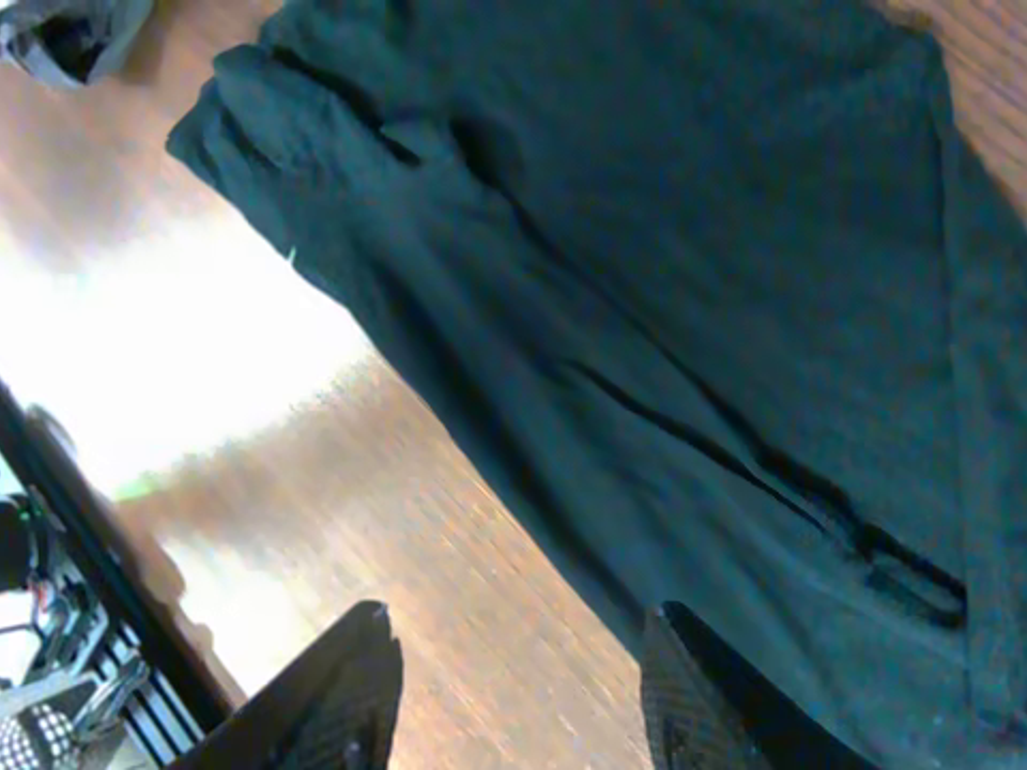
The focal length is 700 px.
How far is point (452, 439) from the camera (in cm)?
33.6
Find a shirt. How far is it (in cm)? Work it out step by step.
Pixel: (694, 321)
Edge pixels: (542, 546), (998, 187)
Size in the image = sqrt((998 - 542)**2 + (546 - 187)**2) = 580 px
Actual size ~ 23.0 cm
Depth = focal length * actual size / size in the image = 700 * 23.0 / 580 = 27.8 cm
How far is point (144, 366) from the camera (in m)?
0.46
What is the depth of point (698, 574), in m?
0.30
